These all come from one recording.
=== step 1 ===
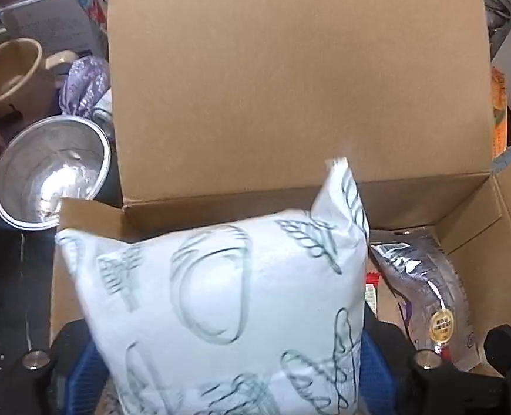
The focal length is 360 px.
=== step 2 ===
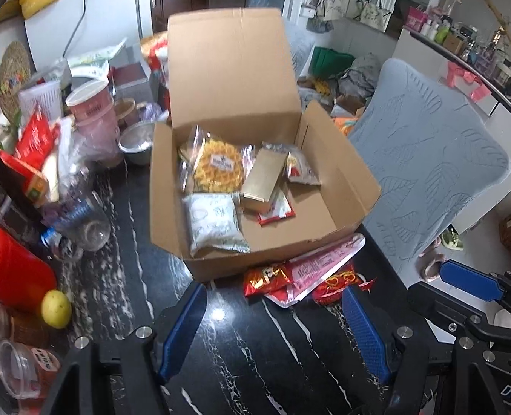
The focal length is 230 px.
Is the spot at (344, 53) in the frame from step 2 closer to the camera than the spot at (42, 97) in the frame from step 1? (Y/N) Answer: N
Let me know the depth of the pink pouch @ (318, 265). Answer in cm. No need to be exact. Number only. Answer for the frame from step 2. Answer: 29
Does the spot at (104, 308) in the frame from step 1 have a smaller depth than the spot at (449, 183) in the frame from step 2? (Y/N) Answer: Y
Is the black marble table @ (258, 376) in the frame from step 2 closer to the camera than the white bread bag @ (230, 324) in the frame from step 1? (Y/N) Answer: N
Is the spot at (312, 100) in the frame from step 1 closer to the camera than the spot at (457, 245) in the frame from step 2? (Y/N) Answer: Y
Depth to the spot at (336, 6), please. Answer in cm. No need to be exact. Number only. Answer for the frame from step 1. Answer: 16
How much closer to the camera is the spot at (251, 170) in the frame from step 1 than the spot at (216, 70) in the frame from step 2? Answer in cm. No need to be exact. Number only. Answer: 17
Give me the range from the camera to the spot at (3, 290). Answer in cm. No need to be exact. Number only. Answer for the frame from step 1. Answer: 23
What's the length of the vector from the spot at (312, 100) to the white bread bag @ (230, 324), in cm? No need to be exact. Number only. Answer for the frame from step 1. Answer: 13
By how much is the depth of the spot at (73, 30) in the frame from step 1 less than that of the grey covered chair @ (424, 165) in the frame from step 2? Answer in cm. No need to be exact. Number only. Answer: 20
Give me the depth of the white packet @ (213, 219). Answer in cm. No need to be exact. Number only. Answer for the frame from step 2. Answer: 30
